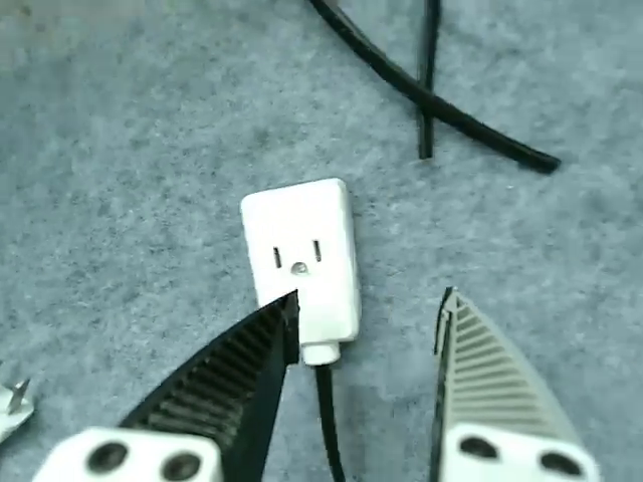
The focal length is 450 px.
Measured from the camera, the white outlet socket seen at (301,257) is 131 millimetres away.
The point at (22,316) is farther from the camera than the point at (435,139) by 28 millimetres.
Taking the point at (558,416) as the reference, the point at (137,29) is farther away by 64 millimetres.
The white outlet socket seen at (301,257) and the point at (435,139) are 55 millimetres apart.
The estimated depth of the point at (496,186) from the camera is 140 millimetres.
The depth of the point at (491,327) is 109 millimetres.
